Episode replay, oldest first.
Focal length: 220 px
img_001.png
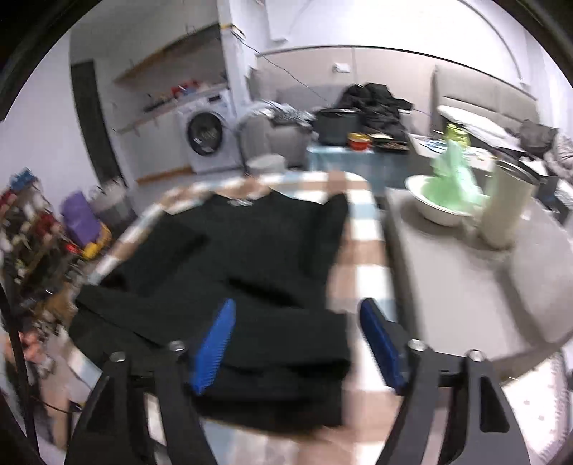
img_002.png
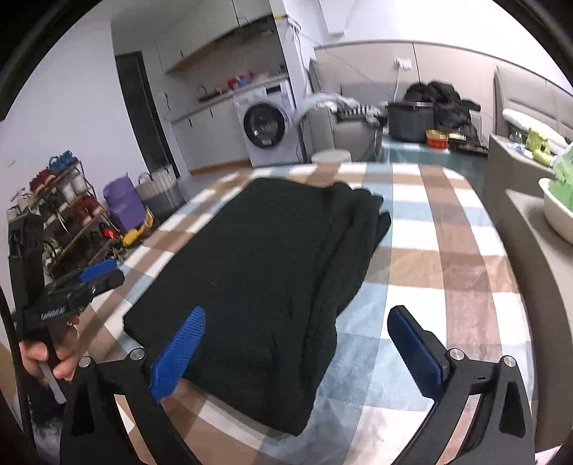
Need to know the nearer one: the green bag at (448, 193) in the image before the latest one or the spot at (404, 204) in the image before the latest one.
Pretty sure it's the green bag at (448, 193) in the image before the latest one.
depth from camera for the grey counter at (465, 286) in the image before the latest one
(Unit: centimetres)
Close to 22.4 cm.
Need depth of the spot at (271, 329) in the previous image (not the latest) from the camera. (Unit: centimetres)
Around 27.0 cm.
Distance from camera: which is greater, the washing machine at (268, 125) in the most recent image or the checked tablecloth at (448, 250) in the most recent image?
I think the washing machine.
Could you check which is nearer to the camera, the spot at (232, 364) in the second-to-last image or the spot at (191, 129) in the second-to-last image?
The spot at (232, 364) in the second-to-last image is closer.
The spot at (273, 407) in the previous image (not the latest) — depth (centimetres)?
Roughly 19.8 cm.
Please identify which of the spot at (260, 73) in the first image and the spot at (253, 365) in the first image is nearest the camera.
The spot at (253, 365) in the first image.
